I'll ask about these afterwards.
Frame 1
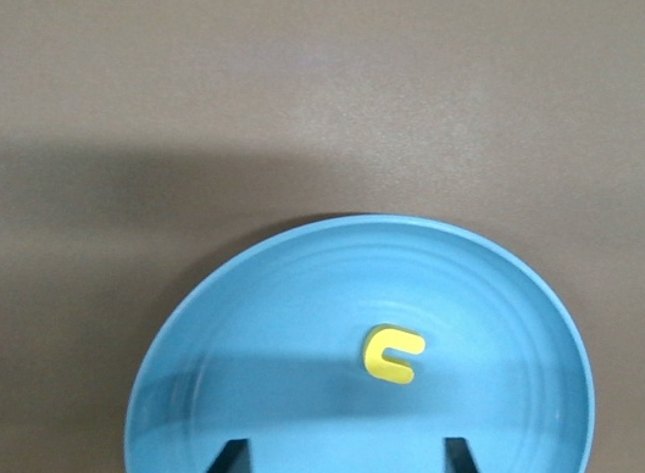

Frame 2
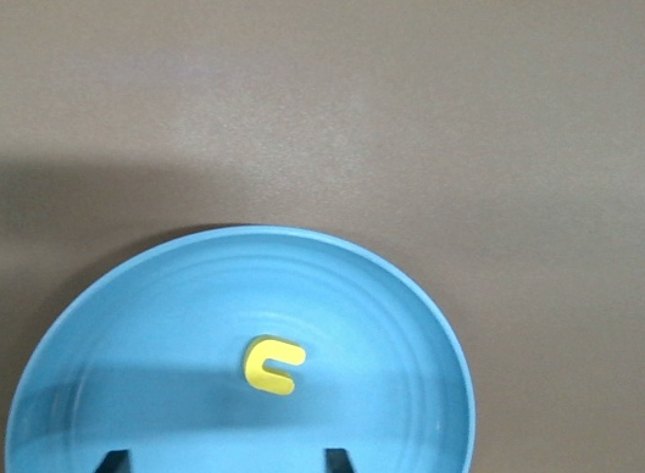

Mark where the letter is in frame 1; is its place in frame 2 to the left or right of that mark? left
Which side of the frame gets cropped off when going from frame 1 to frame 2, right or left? left
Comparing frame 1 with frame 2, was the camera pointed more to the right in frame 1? no
